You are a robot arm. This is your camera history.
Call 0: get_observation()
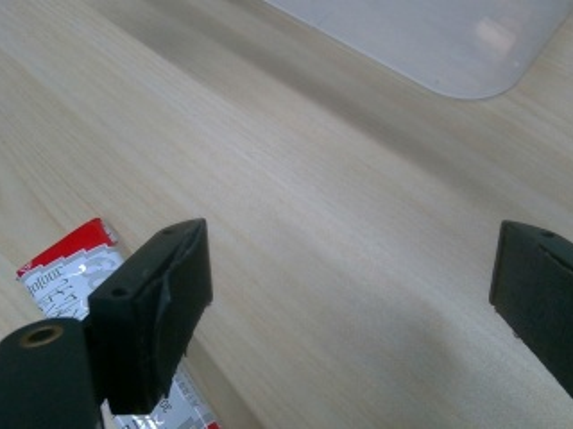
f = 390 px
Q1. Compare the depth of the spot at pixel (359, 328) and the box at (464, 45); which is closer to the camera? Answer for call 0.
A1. spot at pixel (359, 328)

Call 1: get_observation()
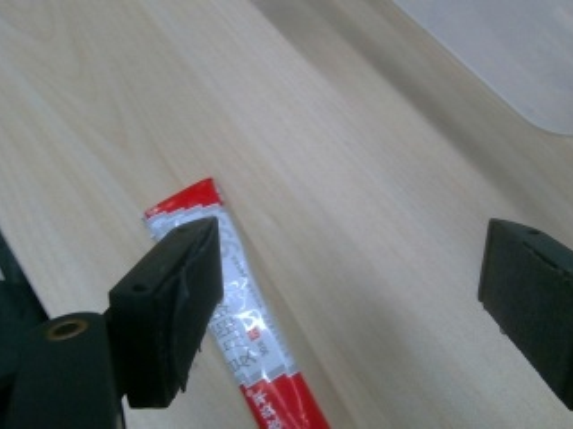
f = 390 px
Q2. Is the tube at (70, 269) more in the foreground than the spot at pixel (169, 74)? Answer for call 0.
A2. yes

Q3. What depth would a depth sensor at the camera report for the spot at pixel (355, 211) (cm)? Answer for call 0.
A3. 14.7

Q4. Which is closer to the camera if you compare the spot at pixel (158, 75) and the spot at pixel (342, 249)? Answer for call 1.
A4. spot at pixel (342, 249)

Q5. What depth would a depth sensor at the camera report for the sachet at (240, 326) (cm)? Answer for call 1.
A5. 13.8

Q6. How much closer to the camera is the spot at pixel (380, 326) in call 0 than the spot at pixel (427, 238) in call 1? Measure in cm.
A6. 3.3

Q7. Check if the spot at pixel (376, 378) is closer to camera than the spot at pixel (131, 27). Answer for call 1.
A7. yes

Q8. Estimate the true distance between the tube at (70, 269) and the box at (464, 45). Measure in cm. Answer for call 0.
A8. 19.7

